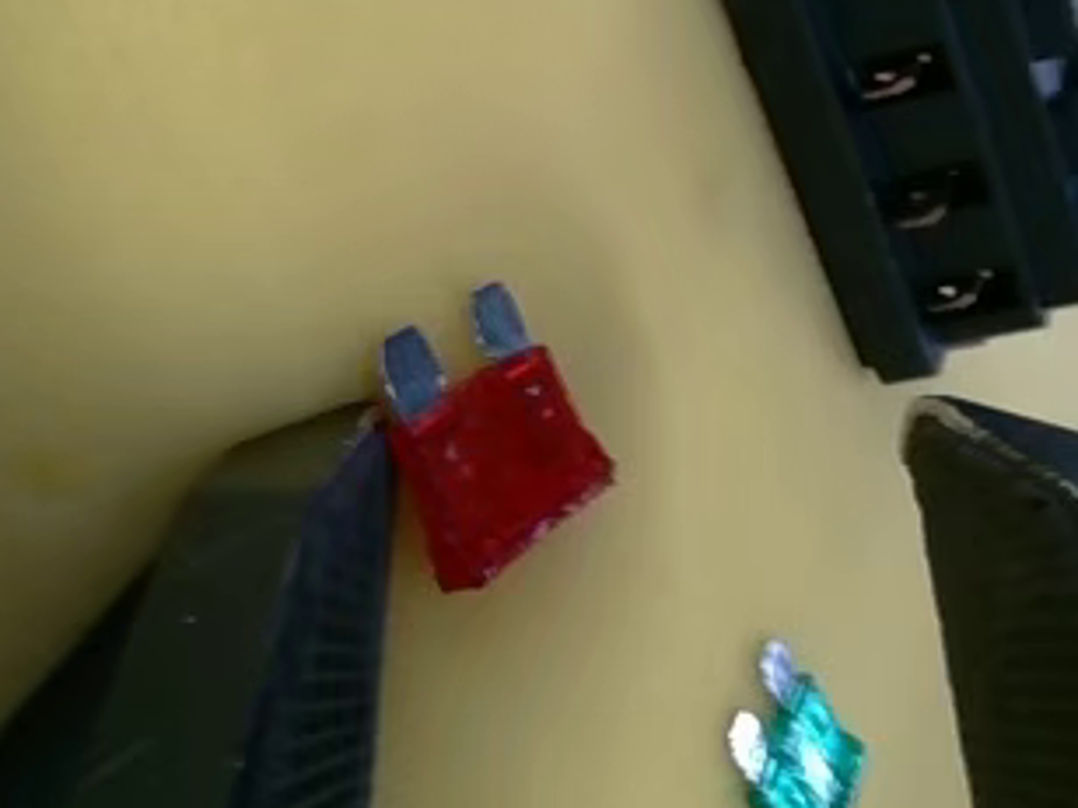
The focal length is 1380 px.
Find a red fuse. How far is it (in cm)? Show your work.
Position in the image: (502, 466)
Edge pixels: (414, 330), (534, 539)
Apparent size = √((534 - 414)² + (539 - 330)²) = 241 px
True size ≈ 1.8 cm
Distance from the camera = focal length · true size / apparent size = 1380 · 1.8 / 241 = 10.3 cm
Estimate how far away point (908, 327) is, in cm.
17.8
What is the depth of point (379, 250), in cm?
10.2
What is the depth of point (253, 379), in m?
0.09
